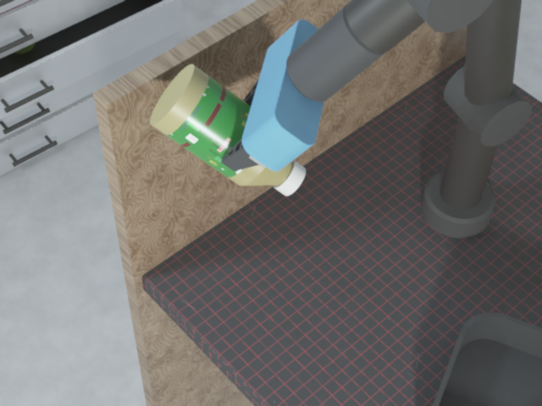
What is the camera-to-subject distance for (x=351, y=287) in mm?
1056

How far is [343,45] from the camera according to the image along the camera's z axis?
0.71 meters

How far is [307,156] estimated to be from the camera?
1.16m

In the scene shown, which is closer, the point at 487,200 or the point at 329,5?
the point at 329,5

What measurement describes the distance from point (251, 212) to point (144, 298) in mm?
157

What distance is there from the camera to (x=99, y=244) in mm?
2107

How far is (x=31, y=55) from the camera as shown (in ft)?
7.01

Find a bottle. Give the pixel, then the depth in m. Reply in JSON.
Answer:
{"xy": [214, 128], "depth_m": 0.784}

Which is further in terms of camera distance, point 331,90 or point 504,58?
point 504,58

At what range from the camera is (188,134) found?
786 millimetres

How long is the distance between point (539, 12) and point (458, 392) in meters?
1.88

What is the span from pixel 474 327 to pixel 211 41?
399mm

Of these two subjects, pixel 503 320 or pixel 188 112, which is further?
pixel 503 320

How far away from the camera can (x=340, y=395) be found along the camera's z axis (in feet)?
3.20

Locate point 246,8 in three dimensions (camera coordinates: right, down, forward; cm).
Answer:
(-2.3, -18.7, 91.7)

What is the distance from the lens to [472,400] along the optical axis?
97.1 centimetres

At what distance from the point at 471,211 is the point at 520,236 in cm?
7.2

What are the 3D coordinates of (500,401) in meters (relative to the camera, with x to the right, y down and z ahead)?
(0.233, 0.201, 0.971)
